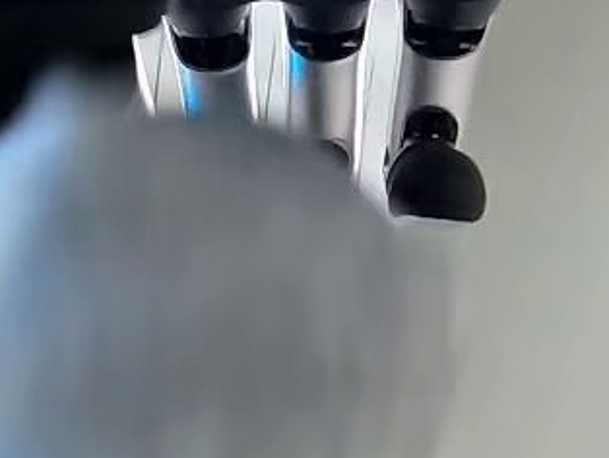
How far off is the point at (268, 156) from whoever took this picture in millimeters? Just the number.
83
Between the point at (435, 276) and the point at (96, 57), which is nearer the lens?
point at (96, 57)
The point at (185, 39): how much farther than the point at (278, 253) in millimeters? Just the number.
48
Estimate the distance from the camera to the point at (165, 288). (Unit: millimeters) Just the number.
71
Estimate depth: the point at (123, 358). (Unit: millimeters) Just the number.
68
